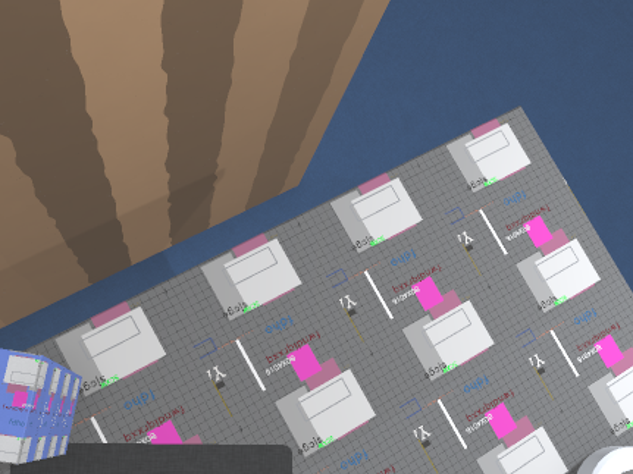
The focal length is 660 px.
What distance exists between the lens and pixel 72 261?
1.323 m

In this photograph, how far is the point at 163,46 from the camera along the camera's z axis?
2.600 feet

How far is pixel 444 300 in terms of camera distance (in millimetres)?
745

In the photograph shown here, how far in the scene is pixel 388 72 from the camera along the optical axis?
1.873 meters

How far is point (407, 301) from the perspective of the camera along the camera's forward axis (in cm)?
73.5

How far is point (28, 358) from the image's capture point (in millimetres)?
450

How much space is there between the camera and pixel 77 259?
1321 millimetres

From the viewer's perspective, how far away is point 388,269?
74.1 centimetres
